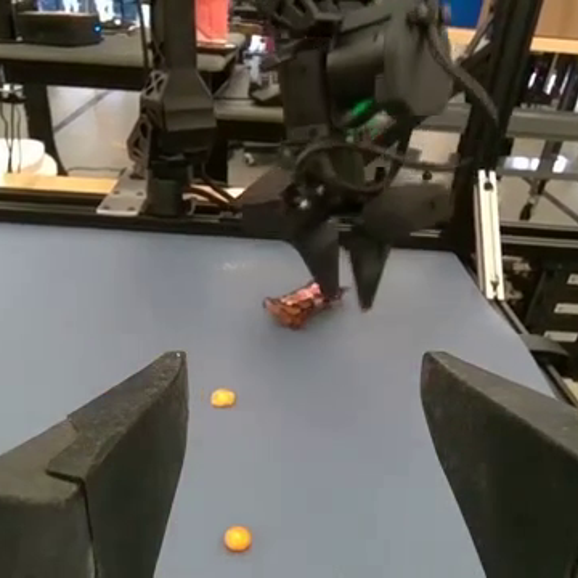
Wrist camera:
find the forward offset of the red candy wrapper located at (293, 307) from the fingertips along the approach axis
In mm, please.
347 mm
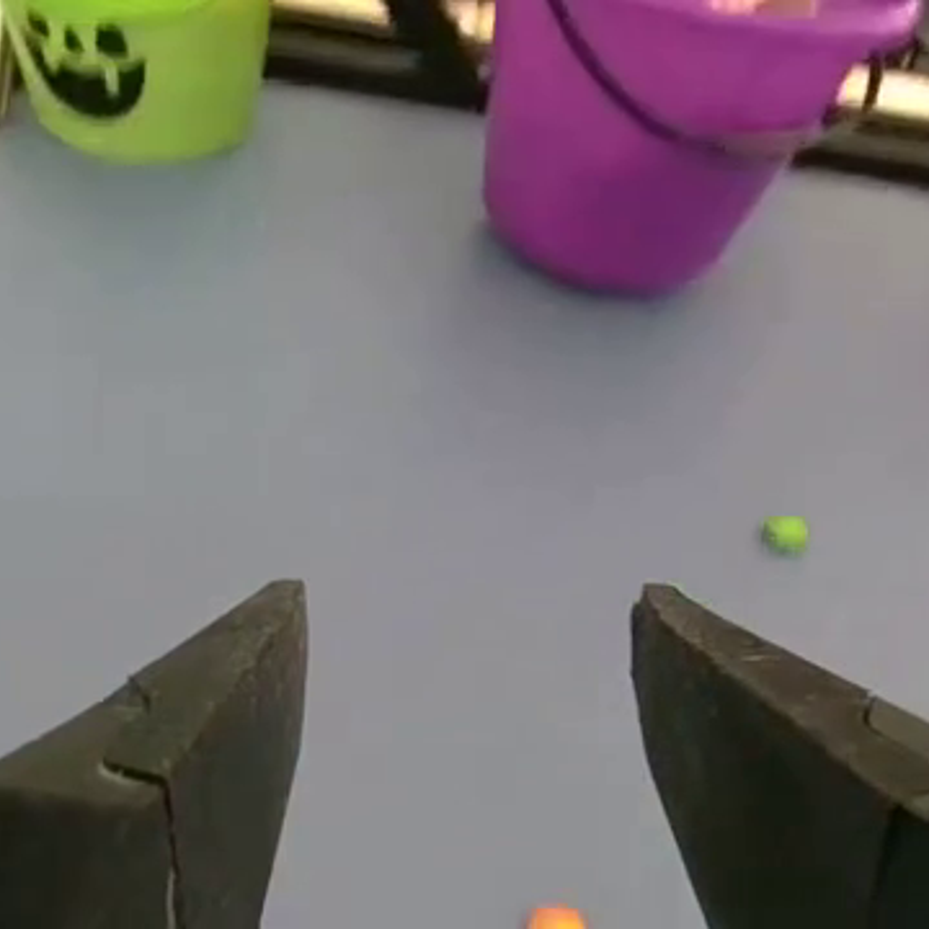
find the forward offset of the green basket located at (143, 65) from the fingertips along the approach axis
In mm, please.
300 mm
